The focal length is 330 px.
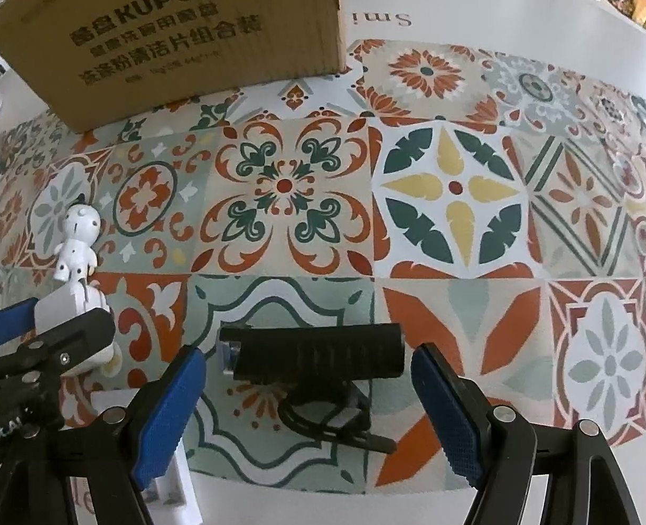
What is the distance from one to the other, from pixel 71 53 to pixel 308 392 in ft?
0.813

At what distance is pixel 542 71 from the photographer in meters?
0.190

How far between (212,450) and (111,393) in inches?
2.24

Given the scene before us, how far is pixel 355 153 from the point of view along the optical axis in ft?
0.563

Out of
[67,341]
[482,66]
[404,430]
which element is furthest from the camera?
[482,66]

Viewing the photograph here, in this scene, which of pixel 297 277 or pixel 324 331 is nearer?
pixel 324 331

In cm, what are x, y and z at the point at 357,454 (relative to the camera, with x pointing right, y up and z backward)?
(1.6, -8.3, -12.3)

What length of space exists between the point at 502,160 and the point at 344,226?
4.07 inches

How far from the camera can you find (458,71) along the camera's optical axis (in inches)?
7.52

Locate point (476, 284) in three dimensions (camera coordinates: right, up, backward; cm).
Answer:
(7.3, -1.1, -14.2)

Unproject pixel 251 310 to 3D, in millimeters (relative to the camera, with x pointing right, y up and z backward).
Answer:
(-33, -23, -148)

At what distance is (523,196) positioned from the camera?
155 mm

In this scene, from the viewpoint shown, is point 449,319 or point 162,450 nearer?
point 162,450

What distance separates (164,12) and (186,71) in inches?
1.98

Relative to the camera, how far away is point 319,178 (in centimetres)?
16.8

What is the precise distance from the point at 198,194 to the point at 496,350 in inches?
6.90

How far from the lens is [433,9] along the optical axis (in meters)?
0.225

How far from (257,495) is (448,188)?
17.8 centimetres

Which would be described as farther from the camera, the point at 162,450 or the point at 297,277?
the point at 297,277

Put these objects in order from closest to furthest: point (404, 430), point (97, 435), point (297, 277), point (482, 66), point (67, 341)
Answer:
1. point (97, 435)
2. point (67, 341)
3. point (404, 430)
4. point (297, 277)
5. point (482, 66)

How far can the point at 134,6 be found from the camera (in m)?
0.116

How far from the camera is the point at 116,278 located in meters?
0.161

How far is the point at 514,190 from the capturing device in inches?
6.15
